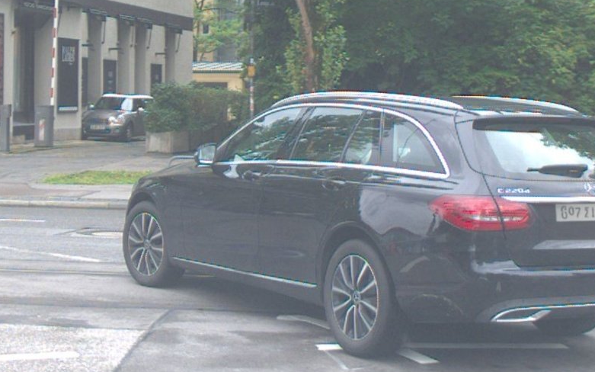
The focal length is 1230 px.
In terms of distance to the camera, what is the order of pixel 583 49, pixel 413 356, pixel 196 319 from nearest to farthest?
pixel 413 356, pixel 196 319, pixel 583 49

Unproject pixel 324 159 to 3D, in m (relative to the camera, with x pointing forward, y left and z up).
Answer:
(7.94, -0.17, 0.16)

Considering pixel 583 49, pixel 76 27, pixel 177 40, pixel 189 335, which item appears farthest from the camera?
pixel 177 40

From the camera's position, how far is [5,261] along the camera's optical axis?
1093cm

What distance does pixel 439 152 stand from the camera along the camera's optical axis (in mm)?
6947

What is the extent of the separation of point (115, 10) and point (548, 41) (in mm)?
19474

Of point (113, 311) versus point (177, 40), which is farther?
point (177, 40)

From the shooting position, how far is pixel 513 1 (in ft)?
84.4

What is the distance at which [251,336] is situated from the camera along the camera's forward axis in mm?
7778

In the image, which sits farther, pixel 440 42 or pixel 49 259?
pixel 440 42

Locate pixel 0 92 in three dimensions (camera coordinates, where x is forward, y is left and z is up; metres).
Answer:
(30.69, 7.54, 2.24)

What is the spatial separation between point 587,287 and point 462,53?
20592 mm

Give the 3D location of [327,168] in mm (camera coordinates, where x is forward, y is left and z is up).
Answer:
(7748, -184, 105)

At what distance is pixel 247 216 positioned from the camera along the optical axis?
8.49 metres

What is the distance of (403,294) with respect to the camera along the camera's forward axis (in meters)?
6.92

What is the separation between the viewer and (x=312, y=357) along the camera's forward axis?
7192mm

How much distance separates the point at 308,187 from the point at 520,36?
19.2m

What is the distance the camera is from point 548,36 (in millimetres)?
26474

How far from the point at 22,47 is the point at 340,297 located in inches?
1102

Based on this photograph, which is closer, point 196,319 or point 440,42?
point 196,319

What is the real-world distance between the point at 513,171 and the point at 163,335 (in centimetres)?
266

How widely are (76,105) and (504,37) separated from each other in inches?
541

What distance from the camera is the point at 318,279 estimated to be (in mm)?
7791
